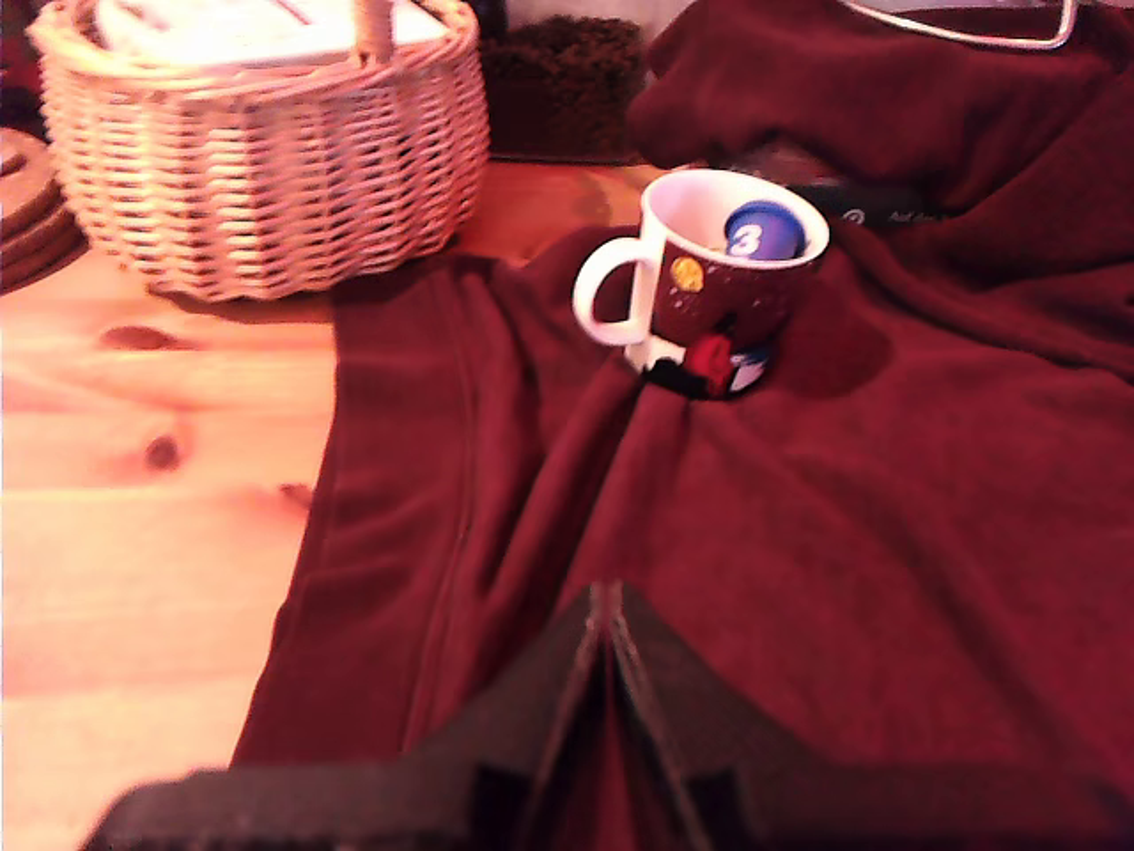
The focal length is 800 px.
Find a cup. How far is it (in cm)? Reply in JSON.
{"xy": [711, 309], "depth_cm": 33.9}
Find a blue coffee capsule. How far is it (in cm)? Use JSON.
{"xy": [762, 229], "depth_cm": 36.6}
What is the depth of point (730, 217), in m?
0.380
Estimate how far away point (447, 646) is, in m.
0.254
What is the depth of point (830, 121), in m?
0.406
